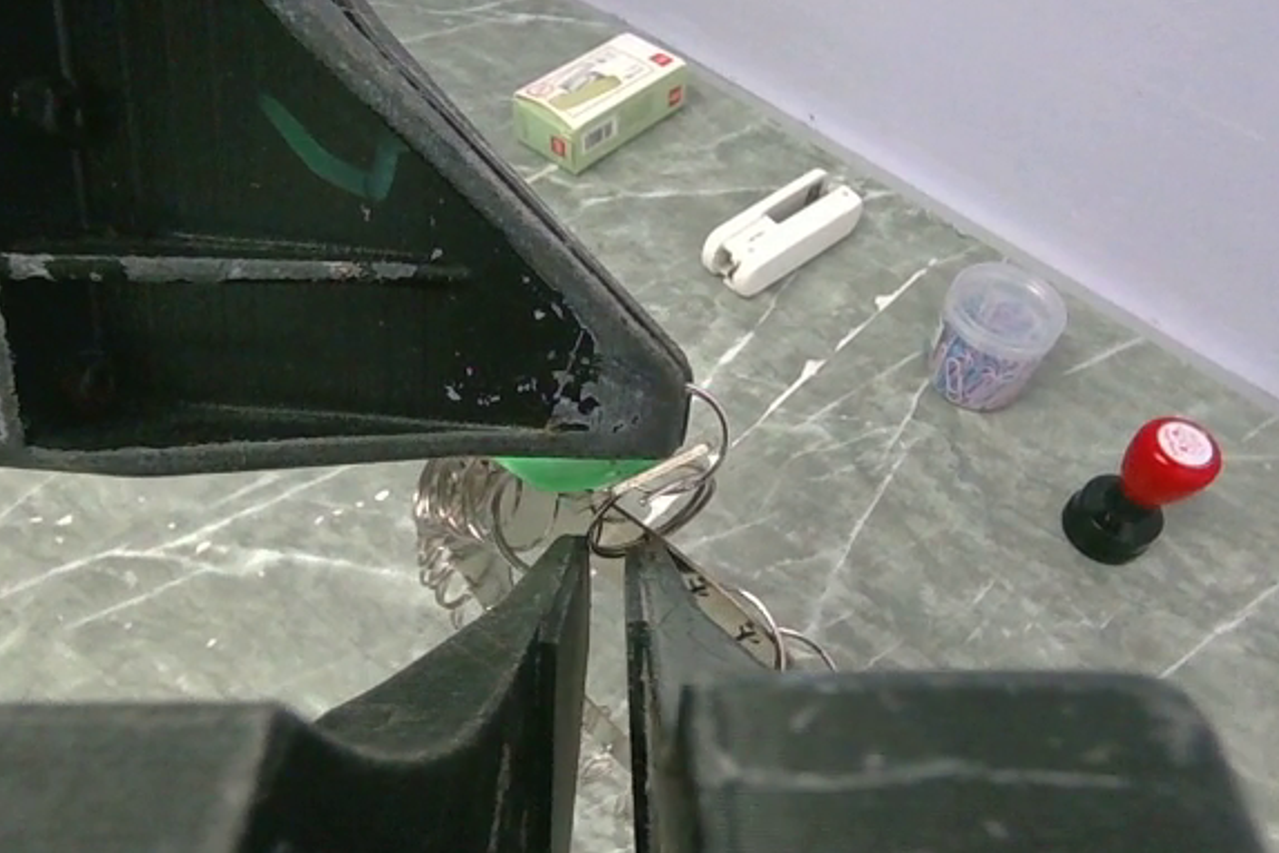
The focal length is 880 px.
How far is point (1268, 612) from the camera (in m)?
0.416
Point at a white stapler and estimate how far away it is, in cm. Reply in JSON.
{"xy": [762, 244], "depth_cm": 49.9}
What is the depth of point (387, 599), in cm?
39.2
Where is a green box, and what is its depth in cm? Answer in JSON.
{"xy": [588, 108], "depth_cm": 54.7}
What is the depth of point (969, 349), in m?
0.452
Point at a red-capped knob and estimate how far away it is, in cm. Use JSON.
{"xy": [1172, 456], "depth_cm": 37.2}
